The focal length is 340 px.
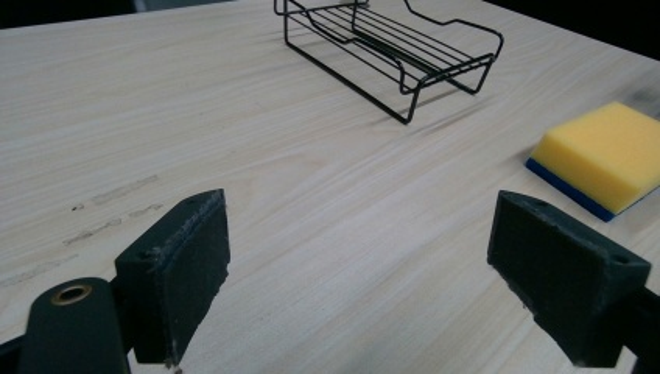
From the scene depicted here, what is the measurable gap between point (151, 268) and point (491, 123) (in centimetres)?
31.9

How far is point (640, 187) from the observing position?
8.63 inches

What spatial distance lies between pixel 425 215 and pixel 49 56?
1.261 feet

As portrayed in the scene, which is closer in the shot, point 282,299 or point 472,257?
point 282,299

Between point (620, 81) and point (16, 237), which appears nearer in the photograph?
point (16, 237)

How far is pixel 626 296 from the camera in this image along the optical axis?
0.07 m

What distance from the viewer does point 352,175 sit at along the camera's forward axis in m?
0.25

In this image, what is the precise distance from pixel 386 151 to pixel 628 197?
0.536 feet

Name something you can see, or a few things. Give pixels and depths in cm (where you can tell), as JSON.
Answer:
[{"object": "sponge", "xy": [606, 156], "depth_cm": 23.5}, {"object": "rack", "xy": [389, 49]}]

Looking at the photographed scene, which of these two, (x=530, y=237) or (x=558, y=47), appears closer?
(x=530, y=237)

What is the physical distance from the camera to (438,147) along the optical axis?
28.0cm

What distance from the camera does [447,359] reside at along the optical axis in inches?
6.39

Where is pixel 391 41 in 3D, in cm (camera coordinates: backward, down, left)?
(-42.6, -18.5, -7.7)

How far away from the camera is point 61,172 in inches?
8.87

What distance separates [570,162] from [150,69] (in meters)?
0.38

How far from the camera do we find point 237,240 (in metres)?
0.20

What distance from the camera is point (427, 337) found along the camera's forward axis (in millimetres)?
169

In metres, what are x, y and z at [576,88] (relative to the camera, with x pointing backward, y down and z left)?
(-0.382, -0.113, -0.281)
